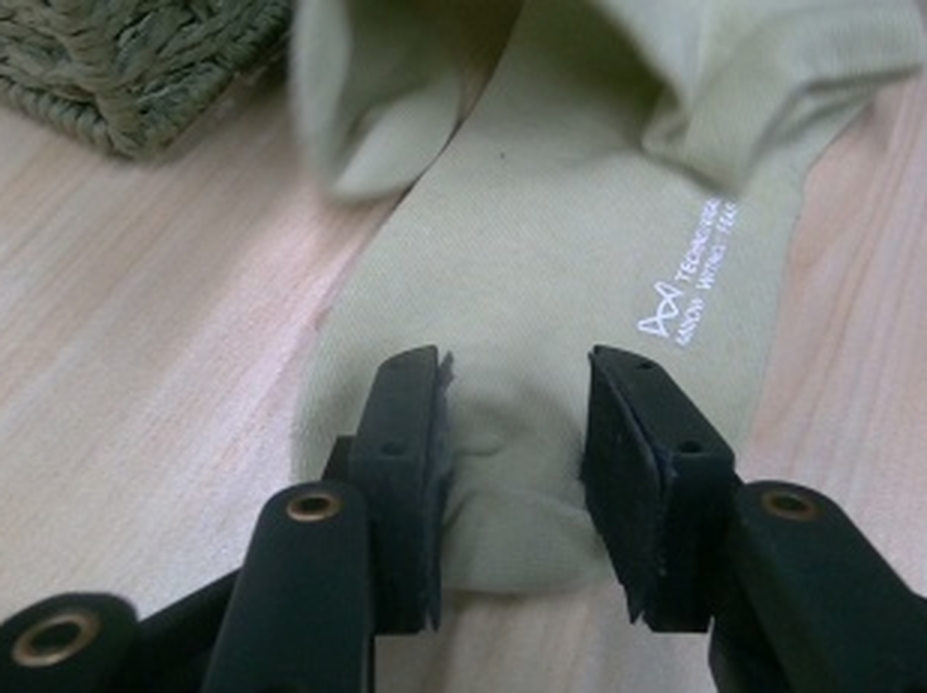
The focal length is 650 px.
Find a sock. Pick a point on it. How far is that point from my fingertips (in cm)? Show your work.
Where the fingertips would meet: at (513, 397), depth ≈ 11.2 cm
Sock: at (586, 232), depth ≈ 12.2 cm
Ahead = object depth - fingertip depth = 12.2 - 11.2 = 1.0 cm
Right of the fingertips ≈ 1.5 cm
Down from the fingertips ≈ -3.0 cm
Total distance = sqrt(ahead^2 + right^2 + down^2) = sqrt(1.0^2 + 1.5^2 + (-3.0)^2) = 3.5 cm
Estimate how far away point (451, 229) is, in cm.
11.8
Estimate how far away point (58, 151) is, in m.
0.131
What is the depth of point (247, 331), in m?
0.118
